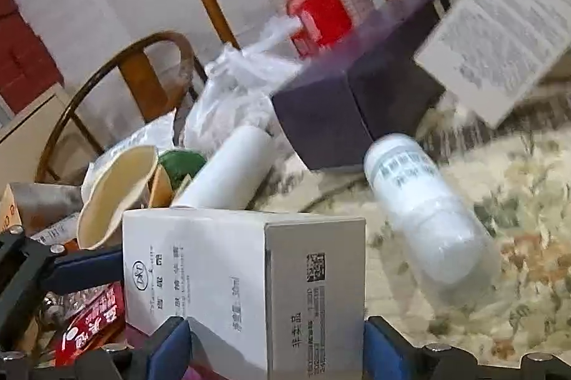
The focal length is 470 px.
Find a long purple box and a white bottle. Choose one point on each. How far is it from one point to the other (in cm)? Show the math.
Long purple box: pixel (363, 91), depth: about 23.8 cm
White bottle: pixel (453, 254), depth: about 16.6 cm
Gap in the image plane: about 8.2 cm
Depth gap = 23.8 - 16.6 = 7.2 cm
Distance = sqrt(gap in the image plane^2 + depth gap^2) = sqrt(8.2^2 + 7.2^2) = 10.9 cm
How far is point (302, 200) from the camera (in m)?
0.295
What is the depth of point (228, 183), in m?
0.306
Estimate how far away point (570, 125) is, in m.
0.213
